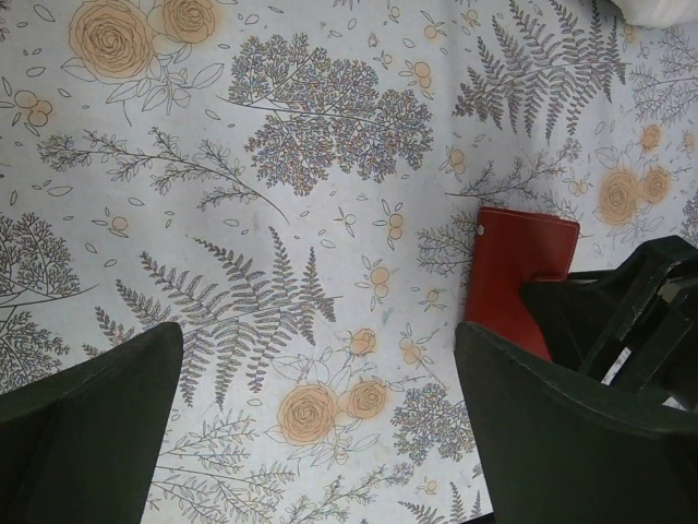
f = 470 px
Q: How far in front of the end effector tip, along its axis, is the fern-printed table cover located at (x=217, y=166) (mm)? Number only.
A: 128
Q: The fern-printed table cover, relative to the gripper: left side or right side?
A: left
